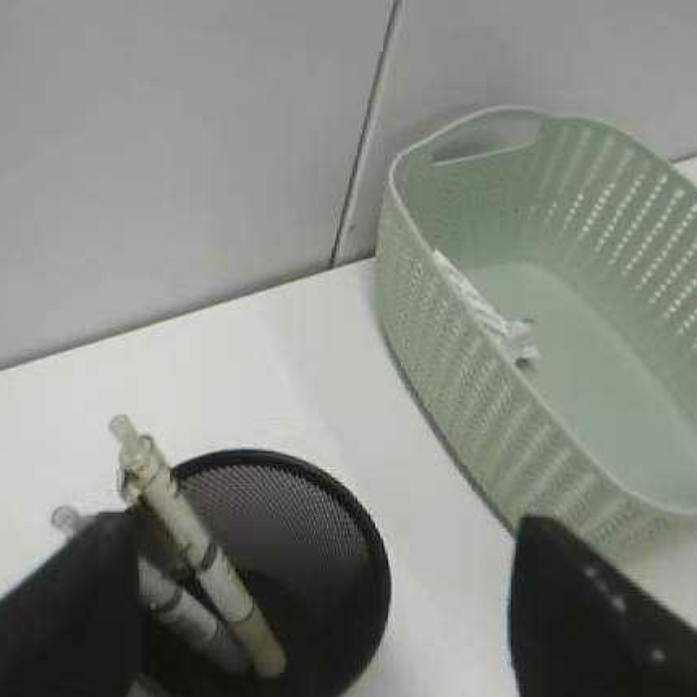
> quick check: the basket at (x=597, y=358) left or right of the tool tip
right
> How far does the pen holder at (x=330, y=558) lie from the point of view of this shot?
264 mm
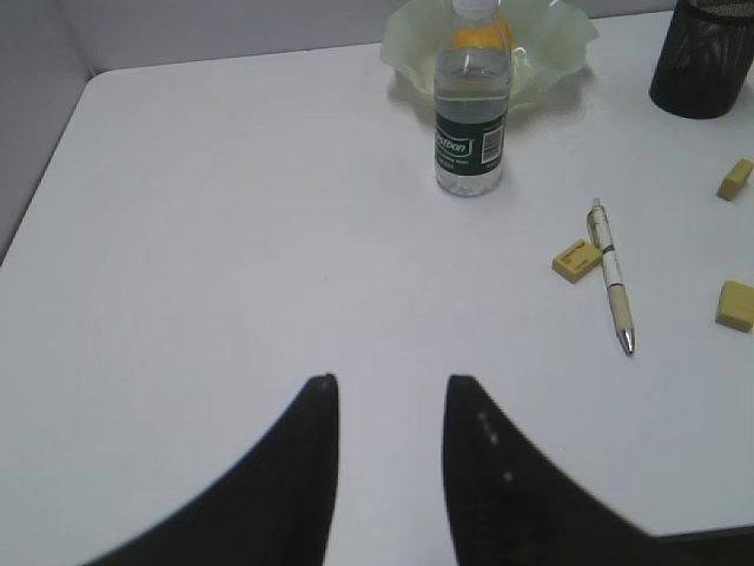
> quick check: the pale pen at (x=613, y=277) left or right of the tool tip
right
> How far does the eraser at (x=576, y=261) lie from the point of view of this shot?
435 mm
